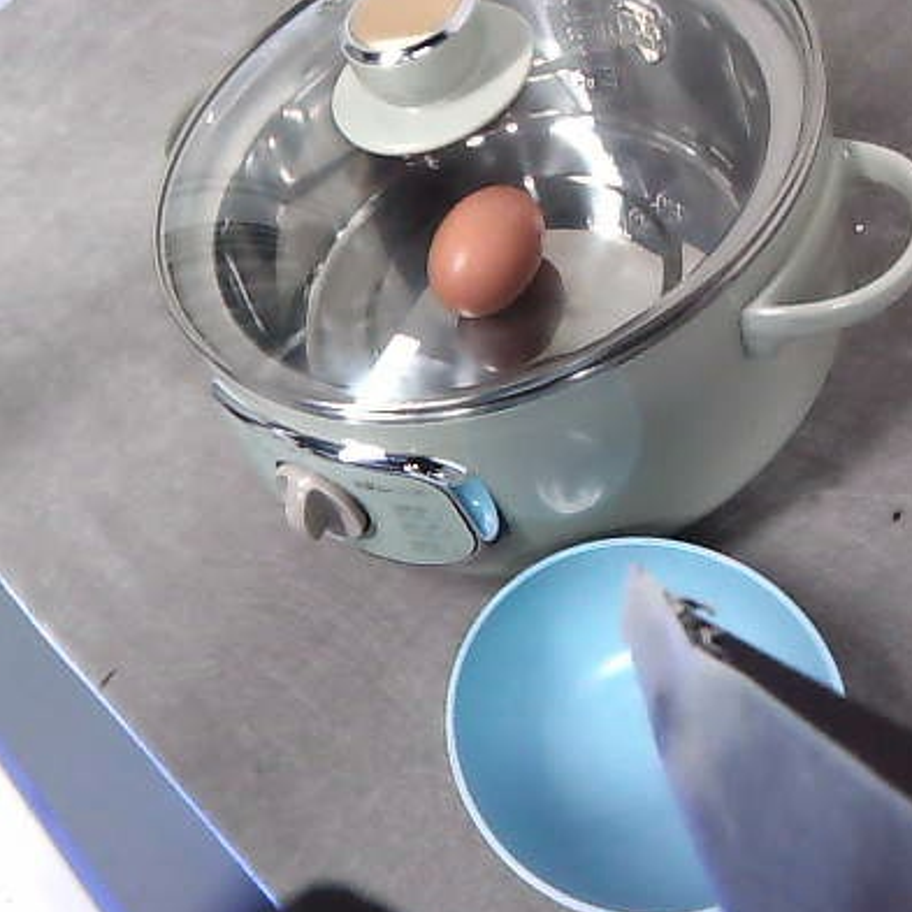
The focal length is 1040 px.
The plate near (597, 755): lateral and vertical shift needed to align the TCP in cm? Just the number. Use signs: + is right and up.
[9.9, -16.9]

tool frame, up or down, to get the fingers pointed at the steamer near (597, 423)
down

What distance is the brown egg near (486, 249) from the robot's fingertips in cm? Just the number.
29.7

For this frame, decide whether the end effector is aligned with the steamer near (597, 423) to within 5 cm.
nope

